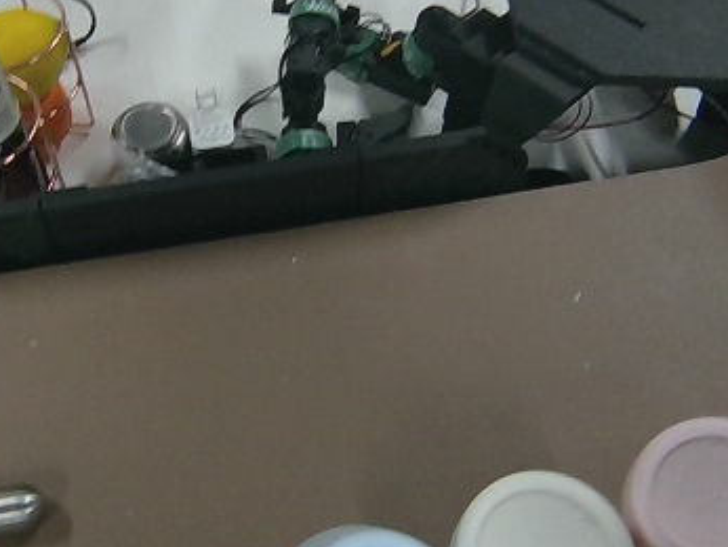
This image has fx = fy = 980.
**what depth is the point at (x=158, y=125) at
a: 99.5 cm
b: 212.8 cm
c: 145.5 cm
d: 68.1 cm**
d: 68.1 cm

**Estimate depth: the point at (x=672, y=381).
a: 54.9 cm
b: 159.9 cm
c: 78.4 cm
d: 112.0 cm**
a: 54.9 cm

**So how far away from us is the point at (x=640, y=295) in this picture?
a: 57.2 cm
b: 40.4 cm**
a: 57.2 cm

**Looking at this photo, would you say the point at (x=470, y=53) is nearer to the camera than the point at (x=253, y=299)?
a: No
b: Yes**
a: No

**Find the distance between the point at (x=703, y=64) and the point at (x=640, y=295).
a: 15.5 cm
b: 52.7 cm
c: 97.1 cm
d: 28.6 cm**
a: 15.5 cm

